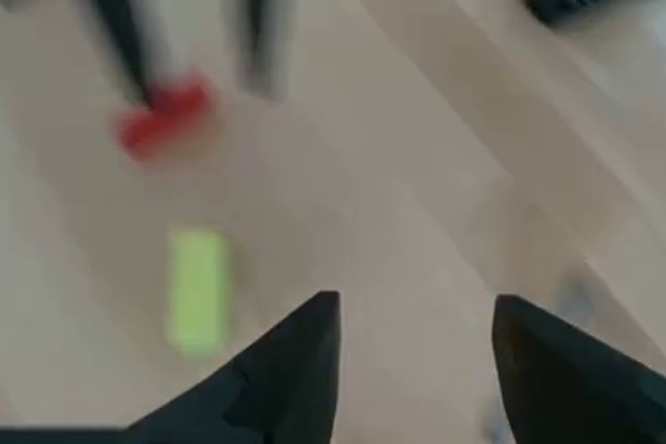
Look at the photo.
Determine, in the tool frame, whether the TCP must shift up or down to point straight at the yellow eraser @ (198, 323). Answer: down
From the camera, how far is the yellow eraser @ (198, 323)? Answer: ~0.224 m
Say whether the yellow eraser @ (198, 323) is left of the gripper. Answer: yes
